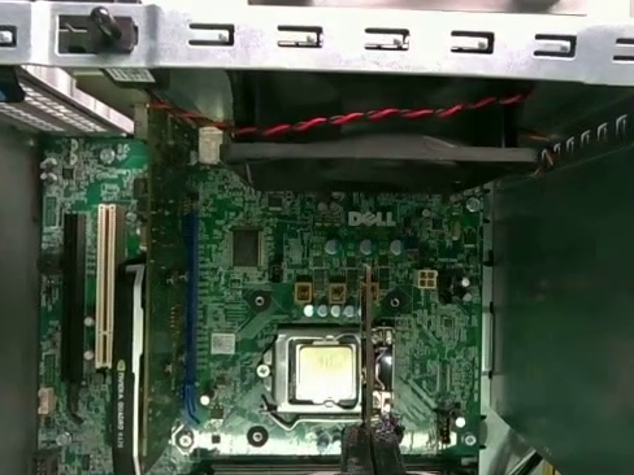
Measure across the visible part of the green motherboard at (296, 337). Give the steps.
Actual size ≈ 24.1 cm
Opposite edges: (42, 325), (479, 347)
Apparent size = √((479 − 42)² + (347 − 325)²) = 438 px
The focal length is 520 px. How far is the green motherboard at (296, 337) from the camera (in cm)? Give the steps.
Distance = focal length × actual size / apparent size = 520 × 24.1 / 438 = 28.6 cm
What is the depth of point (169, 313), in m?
0.238
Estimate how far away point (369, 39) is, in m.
0.130
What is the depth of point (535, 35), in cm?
13.2
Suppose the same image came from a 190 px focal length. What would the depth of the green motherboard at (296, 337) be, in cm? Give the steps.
Distance = focal length × actual size / apparent size = 190 × 24.1 / 438 = 10.5 cm
